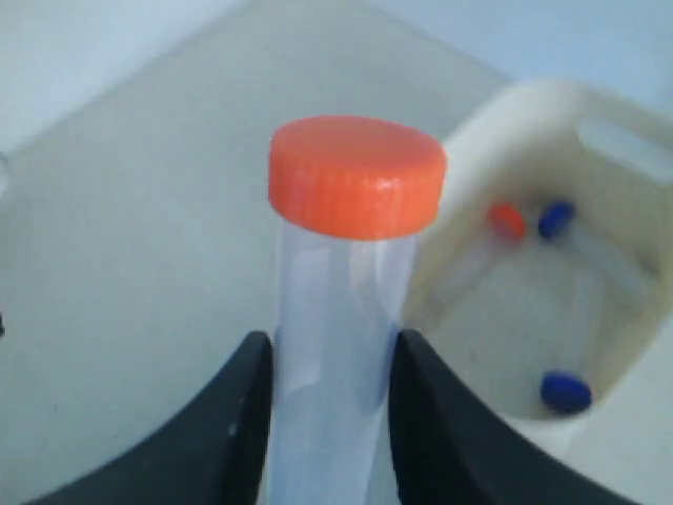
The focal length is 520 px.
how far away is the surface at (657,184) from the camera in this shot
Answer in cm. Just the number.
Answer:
40.4
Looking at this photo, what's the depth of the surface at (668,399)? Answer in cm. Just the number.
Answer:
38.2
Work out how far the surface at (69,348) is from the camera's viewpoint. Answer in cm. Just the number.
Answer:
50.7
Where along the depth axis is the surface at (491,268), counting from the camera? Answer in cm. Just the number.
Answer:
47.6
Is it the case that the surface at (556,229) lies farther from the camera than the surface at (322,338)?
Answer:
yep
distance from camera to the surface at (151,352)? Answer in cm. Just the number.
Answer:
48.7
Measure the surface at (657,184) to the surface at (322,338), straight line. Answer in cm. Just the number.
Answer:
39.6
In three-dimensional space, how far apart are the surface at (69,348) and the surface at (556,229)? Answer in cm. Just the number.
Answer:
47.5
